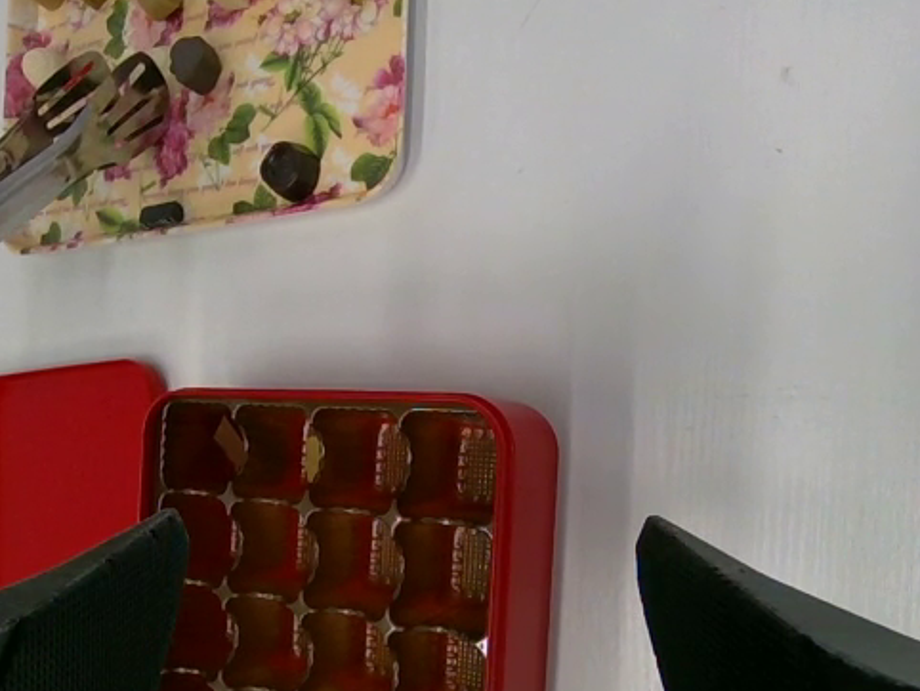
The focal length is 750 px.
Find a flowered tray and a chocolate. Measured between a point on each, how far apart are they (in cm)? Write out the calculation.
Flowered tray: pixel (354, 79), depth ≈ 36.3 cm
Chocolate: pixel (289, 168), depth ≈ 36.6 cm
Gap in the image plane ≈ 5.4 cm
Depth gap = 36.6 - 36.3 = 0.3 cm
Straight-line distance = √(gap in the image plane² + depth gap²) = √(5.4² + 0.3²) = 5.4 cm
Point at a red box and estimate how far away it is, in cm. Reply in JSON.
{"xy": [531, 556], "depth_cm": 29.0}
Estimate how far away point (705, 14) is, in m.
0.291
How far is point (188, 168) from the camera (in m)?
0.412
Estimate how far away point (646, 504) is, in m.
0.298
